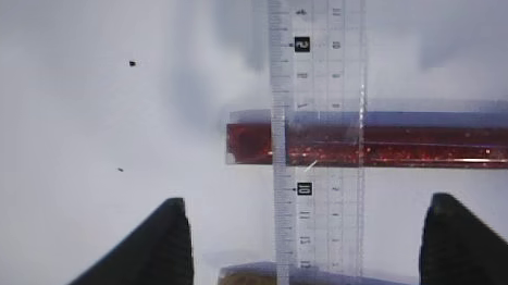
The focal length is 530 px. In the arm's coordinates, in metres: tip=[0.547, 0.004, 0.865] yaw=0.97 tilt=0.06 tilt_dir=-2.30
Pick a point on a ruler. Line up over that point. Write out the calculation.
Ruler: pixel (314, 2)
Going straight down, the gripper lands at: (310, 98)
Offset right in the image: about 0.001 m
Offset up in the image: about 0.032 m
Image right, in the arm's axes = (cos(yaw), sin(yaw)) = (cos(0.97), sin(0.97)) = (0.565, 0.825)
Image up, in the arm's axes = (-sin(yaw), cos(yaw)) = (-0.825, 0.565)
Move = offset right * image right + offset up * image up = 0.001 * (0.565, 0.825) + 0.032 * (-0.825, 0.565) = (-0.026, 0.019) m
New position = tip + move = (0.547, 0.004) + (-0.026, 0.019) = (0.521, 0.023) m
Length of the move = sqrt((-0.026)^2 + 0.019^2) = 0.032 m
Lined up to begin with (within 0.02 m)? 0.032 >= 0.02, so no
